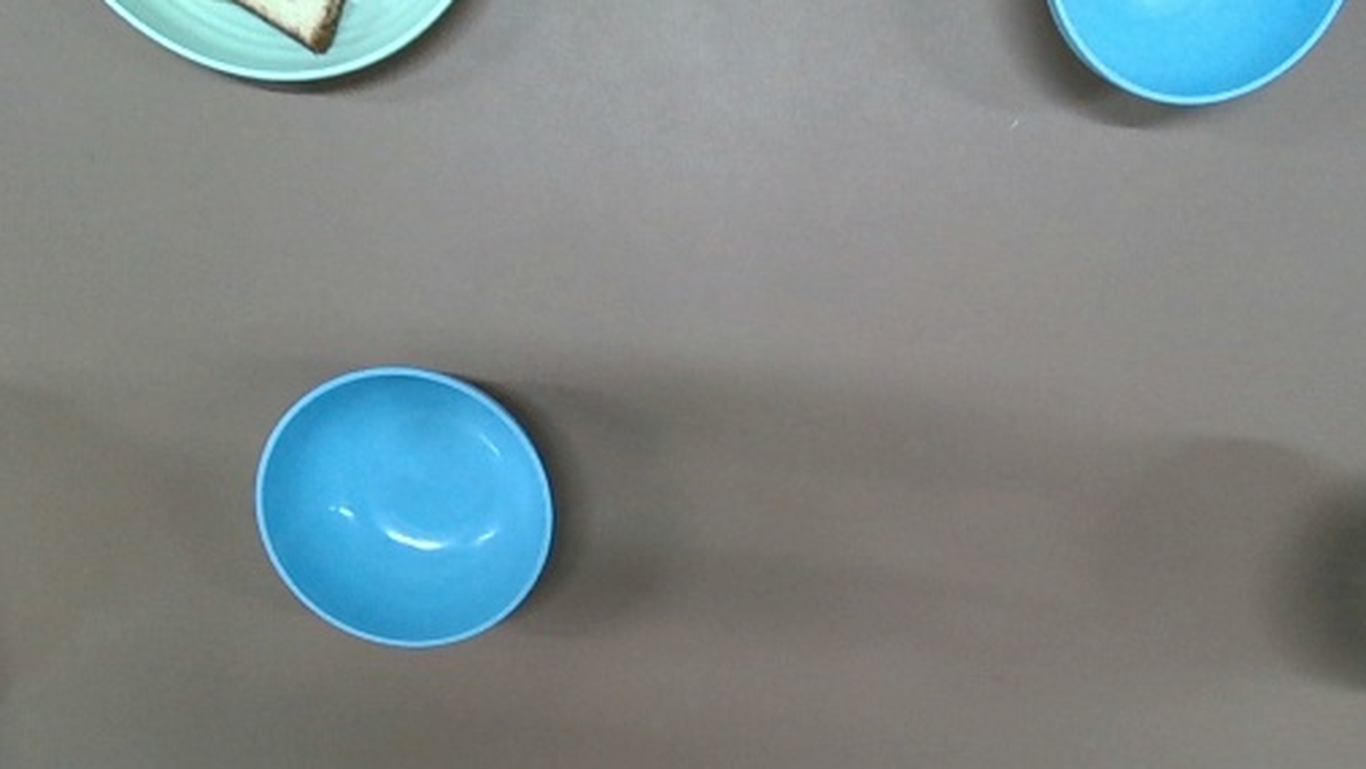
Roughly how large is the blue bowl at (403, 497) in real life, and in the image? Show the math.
Real size ≈ 13.4 cm
Edges: (257, 507), (552, 507)
Size in pixels = 552 - 257 = 295 px
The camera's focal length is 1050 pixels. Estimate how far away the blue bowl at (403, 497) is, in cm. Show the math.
Depth = focal length · real size / size in pixels = 1050 · 13.4 / 295 = 47.7 cm
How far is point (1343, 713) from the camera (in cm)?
59.0
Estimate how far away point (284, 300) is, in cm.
50.5
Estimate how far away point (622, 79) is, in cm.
48.4
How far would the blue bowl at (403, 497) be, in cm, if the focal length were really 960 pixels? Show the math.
Depth = focal length · real size / size in pixels = 960 · 13.4 / 295 = 43.6 cm
